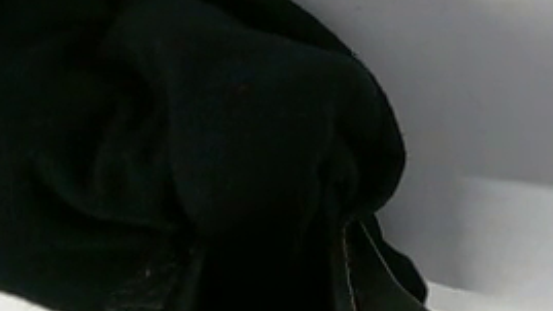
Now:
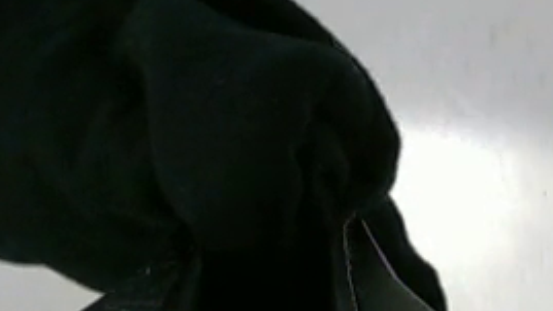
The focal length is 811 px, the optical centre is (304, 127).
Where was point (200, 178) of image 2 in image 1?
moved
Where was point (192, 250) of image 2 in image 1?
on the gripper
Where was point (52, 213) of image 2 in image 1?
moved
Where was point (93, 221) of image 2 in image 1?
moved
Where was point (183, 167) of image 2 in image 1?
moved
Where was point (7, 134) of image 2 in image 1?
moved
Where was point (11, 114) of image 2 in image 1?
moved
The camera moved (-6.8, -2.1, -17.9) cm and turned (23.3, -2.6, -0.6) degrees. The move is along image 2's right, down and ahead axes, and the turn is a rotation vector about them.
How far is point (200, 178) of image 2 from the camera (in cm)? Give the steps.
In image 1: it moved, so can't triangulate
Estimated depth ≈ 12.1 cm
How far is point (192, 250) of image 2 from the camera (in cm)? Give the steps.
In image 1: it moves with the camera, so can't triangulate
Estimated depth ≈ 12.0 cm
